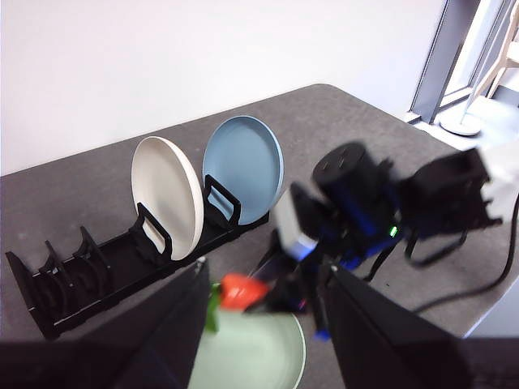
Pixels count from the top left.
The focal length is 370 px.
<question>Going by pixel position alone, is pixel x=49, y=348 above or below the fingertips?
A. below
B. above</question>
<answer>A. below</answer>
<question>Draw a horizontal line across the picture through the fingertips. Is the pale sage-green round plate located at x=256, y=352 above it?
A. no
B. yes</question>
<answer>A. no</answer>
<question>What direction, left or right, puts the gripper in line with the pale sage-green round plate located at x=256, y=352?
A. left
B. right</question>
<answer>A. left</answer>
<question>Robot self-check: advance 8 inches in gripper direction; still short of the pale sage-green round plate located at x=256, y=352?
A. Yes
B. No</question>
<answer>A. Yes</answer>
